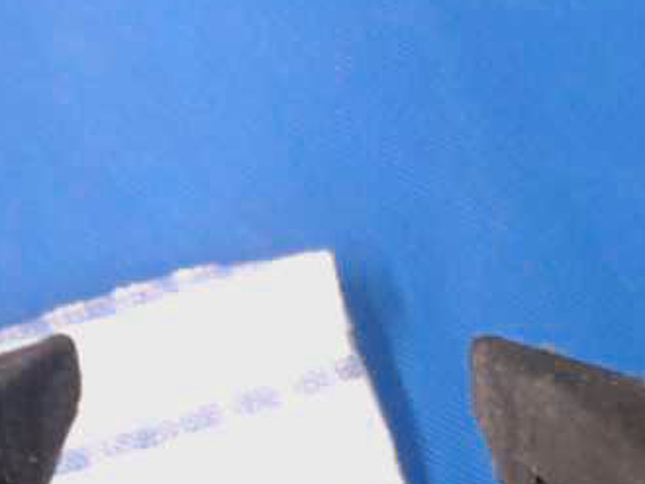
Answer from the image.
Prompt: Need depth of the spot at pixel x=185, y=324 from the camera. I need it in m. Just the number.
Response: 0.255

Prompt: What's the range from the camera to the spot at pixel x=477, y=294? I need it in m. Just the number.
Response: 0.263

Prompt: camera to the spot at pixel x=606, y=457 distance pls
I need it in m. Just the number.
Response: 0.110

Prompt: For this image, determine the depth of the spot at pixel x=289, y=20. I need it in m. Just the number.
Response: 0.284

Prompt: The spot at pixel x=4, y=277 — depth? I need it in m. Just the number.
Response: 0.258

